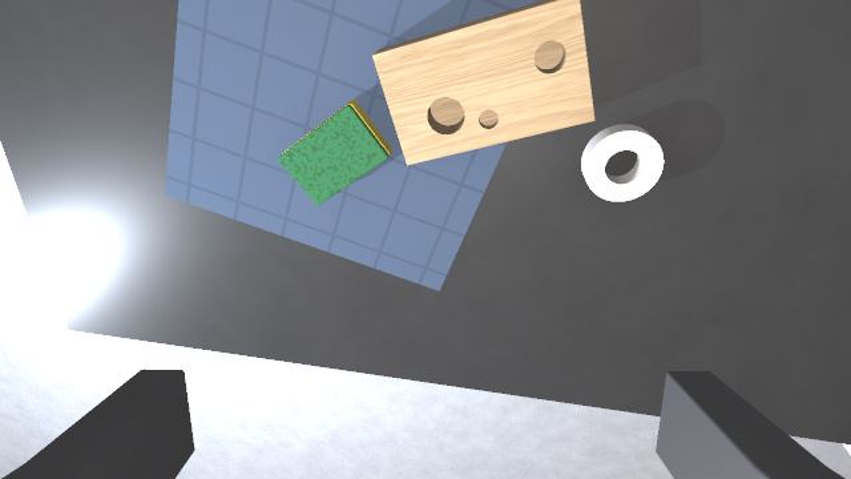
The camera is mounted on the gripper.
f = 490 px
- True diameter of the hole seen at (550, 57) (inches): 1 in
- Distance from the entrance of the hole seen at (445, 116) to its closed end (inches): 1 in
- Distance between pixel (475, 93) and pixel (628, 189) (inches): 7 in
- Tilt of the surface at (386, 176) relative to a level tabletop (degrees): 0 deg
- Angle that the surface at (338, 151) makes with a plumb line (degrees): 90 deg
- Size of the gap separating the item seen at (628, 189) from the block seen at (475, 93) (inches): 1 in
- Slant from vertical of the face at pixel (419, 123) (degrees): 89 deg
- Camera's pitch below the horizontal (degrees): 60 deg
